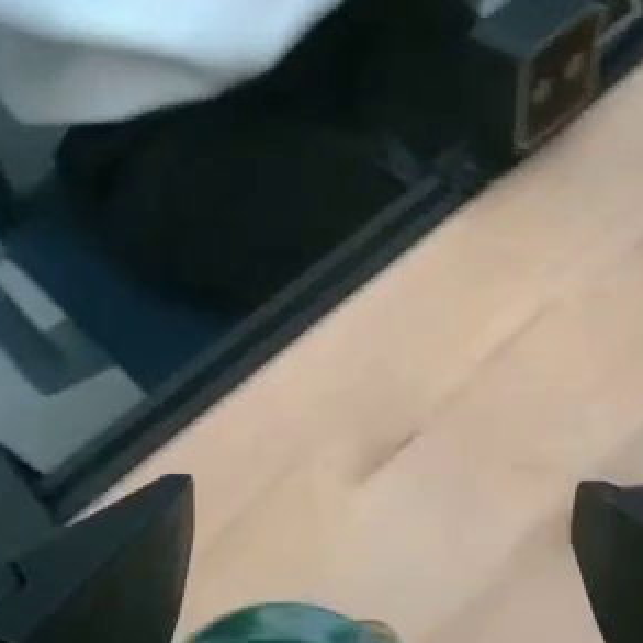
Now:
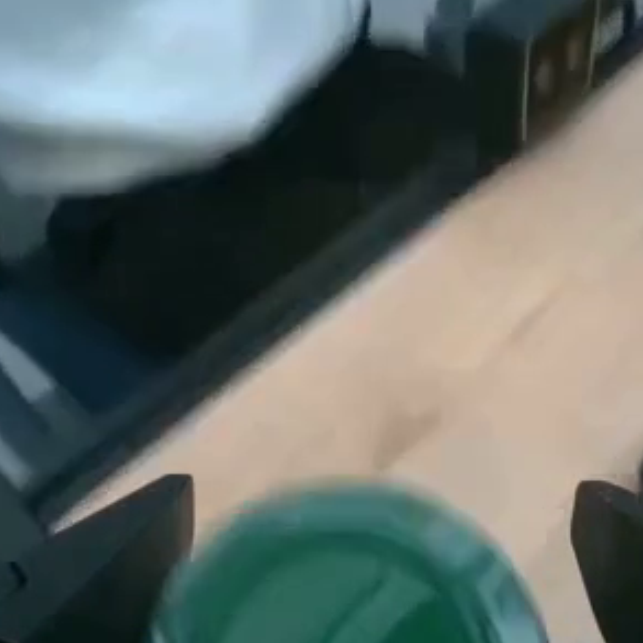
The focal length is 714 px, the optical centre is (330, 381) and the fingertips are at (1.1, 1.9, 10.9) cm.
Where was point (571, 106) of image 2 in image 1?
[575, 109]
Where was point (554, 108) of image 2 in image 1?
[553, 118]
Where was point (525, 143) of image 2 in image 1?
[523, 154]
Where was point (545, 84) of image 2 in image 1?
[544, 97]
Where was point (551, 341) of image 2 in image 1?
[529, 362]
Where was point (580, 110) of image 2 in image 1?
[586, 109]
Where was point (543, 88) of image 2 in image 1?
[542, 101]
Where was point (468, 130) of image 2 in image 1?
[468, 136]
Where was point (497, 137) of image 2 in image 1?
[493, 149]
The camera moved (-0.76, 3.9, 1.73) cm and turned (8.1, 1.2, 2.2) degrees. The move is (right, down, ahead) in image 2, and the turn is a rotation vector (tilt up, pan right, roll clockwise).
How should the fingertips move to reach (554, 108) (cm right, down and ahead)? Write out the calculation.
Match in image 1: (553, 118)
Lens distortion: small
Without the rotation = (553, 118) rotated by (-8.1, -1.2, -2.2) degrees = (520, 221)
Parallax in y = 221 - 108 = 113 px
Pixels from centre = 221 - 381 = -160 px
Depth = (focal length * move down - pixels from centre * move ahead) / parallax = (714 * 3.9 - (-160) * 1.73) / 113 = (2784.6 - (-276.8)) / 113 = 3061.4 / 113 = 27.1 cm
Right of the camera = (x - centre x) * depth / focal length = (554 - 330) * 27.1 / 714 = 8.5 cm
Down from the camera = (y - centre y) * depth / focal length = (108 - 381) * 27.1 / 714 = -10.4 cm
Offset = (right, down, depth) - fingertips = (8.5, -10.4, 27.1) - (1.1, 1.9, 10.9) = (7.4, -12.3, 16.2) cm
Between the fingers? no
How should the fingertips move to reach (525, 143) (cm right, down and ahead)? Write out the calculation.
Match in image 1: (523, 154)
Lens distortion: small
Without the rotation = (523, 154) rotated by (-8.1, -1.2, -2.2) degrees = (494, 255)
Parallax in y = 255 - 143 = 112 px
Pixels from centre = 255 - 381 = -126 px
Depth = (focal length * move down - pixels from centre * move ahead) / parallax = (714 * 3.9 - (-126) * 1.73) / 112 = (2784.6 - (-217.98)) / 112 = 3002.58 / 112 = 26.8 cm
Right of the camera = (x - centre x) * depth / focal length = (525 - 330) * 26.8 / 714 = 7.3 cm
Down from the camera = (y - centre y) * depth / focal length = (143 - 381) * 26.8 / 714 = -8.9 cm
Offset = (right, down, depth) - fingertips = (7.3, -8.9, 26.8) - (1.1, 1.9, 10.9) = (6.2, -10.8, 15.9) cm
Between the fingers? no
